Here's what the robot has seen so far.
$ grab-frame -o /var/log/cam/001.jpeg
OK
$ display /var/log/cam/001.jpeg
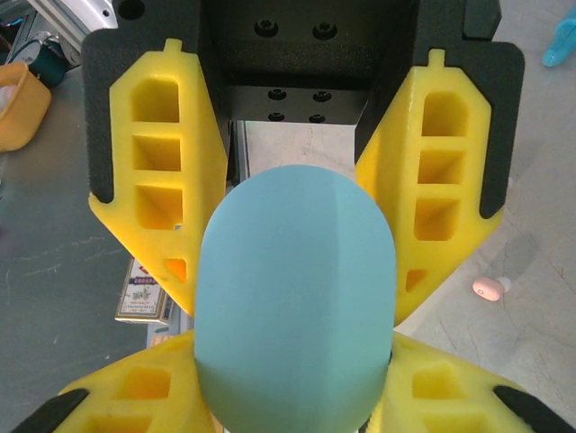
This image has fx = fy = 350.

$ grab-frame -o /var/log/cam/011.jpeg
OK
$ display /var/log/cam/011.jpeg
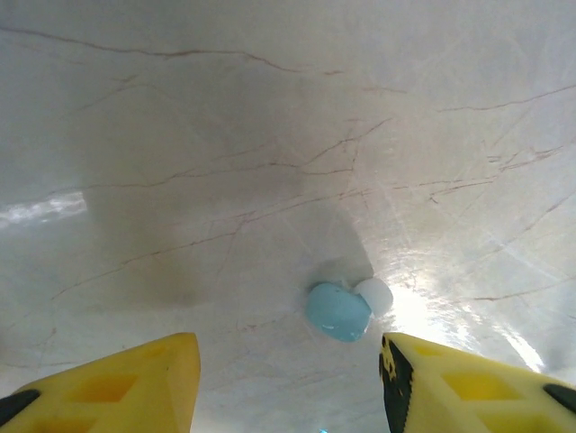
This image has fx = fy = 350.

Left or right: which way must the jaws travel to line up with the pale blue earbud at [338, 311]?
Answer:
Right
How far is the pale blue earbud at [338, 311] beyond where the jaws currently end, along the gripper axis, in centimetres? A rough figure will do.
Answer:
About 1 cm
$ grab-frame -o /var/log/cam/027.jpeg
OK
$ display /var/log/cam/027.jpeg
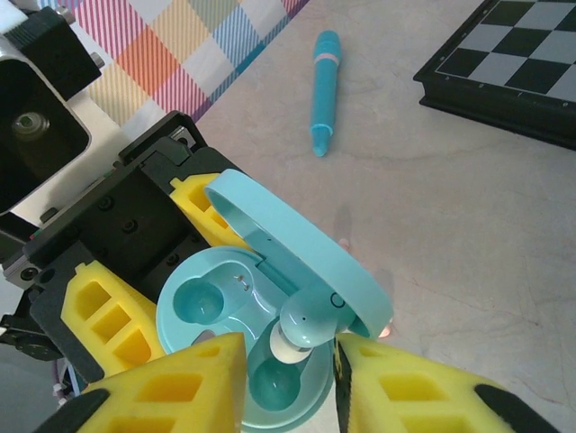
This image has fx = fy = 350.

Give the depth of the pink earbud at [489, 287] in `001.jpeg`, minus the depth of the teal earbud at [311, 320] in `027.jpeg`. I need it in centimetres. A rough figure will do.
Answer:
19 cm
